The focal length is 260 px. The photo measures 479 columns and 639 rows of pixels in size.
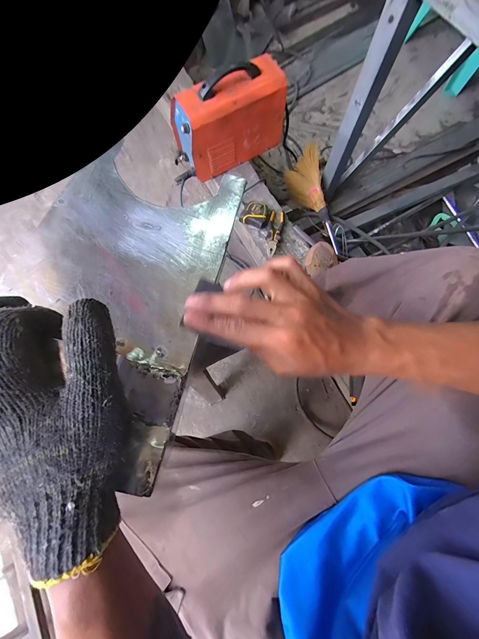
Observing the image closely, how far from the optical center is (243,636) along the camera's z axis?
286 millimetres

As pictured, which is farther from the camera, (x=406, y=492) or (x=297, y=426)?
(x=297, y=426)

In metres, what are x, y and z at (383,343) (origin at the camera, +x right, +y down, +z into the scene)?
(0.131, 0.022, 0.234)

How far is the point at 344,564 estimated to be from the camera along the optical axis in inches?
11.25

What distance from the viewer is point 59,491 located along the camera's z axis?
139mm

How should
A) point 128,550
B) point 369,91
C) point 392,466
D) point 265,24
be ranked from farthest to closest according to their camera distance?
point 265,24 → point 369,91 → point 392,466 → point 128,550

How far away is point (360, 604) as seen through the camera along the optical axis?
223mm

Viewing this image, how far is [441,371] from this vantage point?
23.1cm

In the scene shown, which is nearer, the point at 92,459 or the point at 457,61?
the point at 92,459

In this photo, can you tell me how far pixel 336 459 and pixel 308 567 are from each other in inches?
4.60

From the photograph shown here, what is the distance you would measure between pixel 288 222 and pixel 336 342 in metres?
0.684

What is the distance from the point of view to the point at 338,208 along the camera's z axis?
1.081 metres

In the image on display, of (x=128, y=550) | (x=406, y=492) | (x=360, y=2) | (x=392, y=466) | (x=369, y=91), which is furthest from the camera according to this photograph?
(x=360, y=2)

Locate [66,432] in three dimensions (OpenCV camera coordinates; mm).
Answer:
(-93, 61, 137)

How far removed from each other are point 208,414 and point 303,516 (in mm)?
509

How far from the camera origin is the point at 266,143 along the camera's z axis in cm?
84.5

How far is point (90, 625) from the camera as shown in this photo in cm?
13.9

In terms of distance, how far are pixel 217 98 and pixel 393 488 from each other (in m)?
0.926

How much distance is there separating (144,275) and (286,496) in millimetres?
313

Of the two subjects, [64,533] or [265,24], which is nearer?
[64,533]

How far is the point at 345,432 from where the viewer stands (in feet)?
1.121

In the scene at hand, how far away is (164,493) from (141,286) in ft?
0.910

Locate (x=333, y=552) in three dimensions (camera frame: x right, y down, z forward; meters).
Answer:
(0.107, 0.264, 0.291)
